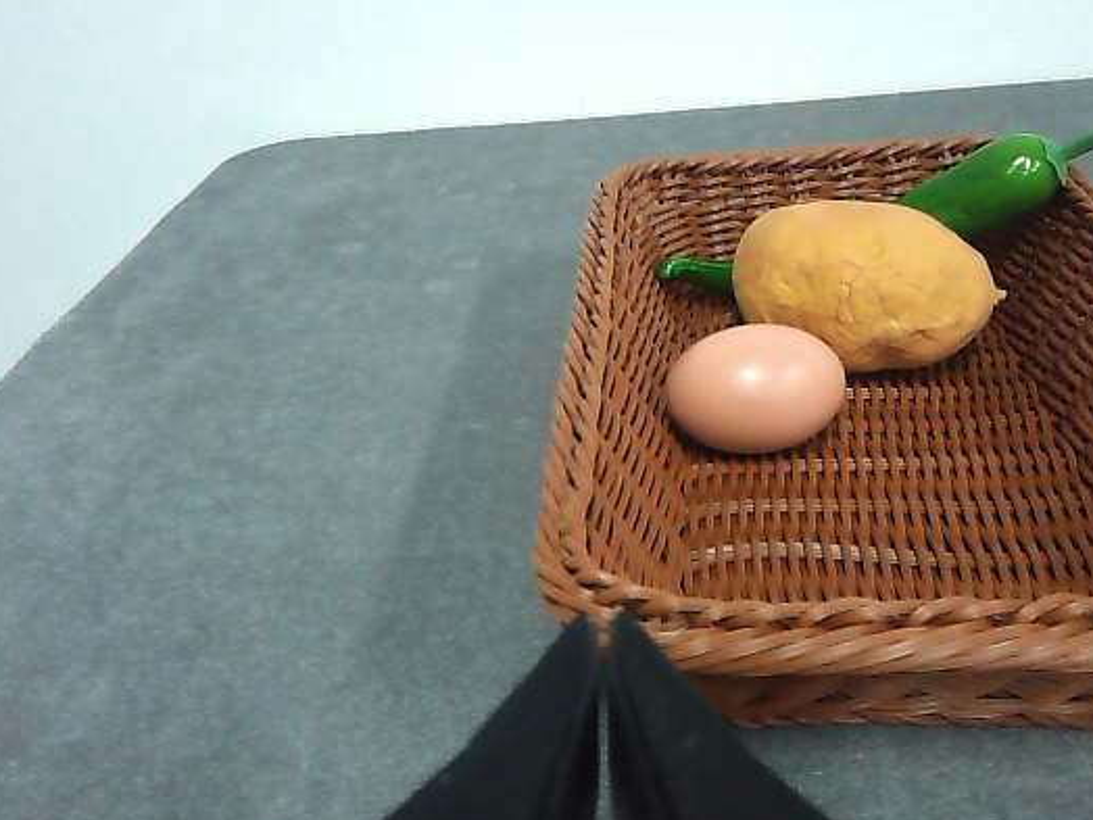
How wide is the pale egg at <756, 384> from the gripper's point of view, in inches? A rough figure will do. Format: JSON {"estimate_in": 2}
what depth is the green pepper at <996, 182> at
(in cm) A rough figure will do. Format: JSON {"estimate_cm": 36}
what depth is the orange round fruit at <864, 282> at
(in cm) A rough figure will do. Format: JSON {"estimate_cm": 32}
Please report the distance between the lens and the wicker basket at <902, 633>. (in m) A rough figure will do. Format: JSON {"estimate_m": 0.19}
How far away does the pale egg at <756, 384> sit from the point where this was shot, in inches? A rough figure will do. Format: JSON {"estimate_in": 12}
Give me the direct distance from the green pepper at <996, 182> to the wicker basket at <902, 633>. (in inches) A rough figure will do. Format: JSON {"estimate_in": 9}
